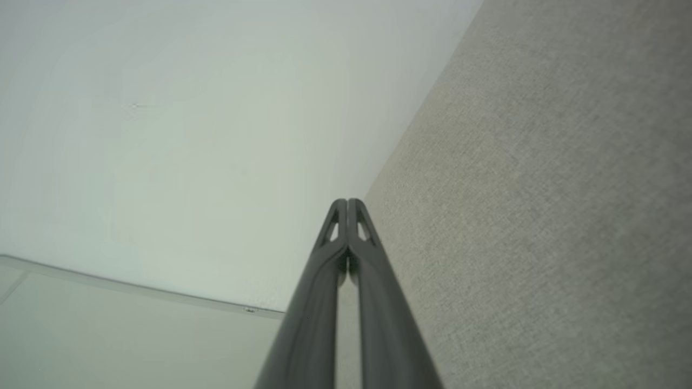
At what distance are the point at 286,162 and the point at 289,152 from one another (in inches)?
1.19

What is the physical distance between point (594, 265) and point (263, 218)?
73.7cm

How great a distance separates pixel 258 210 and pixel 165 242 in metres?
0.317

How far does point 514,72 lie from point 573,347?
0.198 metres

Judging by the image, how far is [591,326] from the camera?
0.388 ft

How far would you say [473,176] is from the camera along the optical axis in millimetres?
218

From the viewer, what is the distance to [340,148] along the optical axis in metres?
0.646

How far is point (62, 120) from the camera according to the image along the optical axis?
55.4 cm

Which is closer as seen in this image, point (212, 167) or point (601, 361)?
point (601, 361)

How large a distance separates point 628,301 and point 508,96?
0.531 ft

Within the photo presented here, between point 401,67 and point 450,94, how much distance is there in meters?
0.280

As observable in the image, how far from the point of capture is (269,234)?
0.804 meters

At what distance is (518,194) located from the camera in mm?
174

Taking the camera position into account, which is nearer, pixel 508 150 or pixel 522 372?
pixel 522 372

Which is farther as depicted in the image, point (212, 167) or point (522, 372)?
point (212, 167)

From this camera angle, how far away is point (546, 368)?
0.130 metres

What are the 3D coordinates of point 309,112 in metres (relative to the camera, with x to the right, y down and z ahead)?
(-0.079, -0.180, 0.595)

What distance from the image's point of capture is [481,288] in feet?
0.582

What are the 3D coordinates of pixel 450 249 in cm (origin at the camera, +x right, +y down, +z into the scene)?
(8.7, 4.7, 21.6)

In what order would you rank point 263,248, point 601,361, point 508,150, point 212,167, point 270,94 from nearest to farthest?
point 601,361, point 508,150, point 270,94, point 212,167, point 263,248

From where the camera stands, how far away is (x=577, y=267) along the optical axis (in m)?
0.130

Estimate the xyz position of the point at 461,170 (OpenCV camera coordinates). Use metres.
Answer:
(0.104, -0.019, 0.235)

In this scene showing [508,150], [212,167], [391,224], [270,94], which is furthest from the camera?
[212,167]
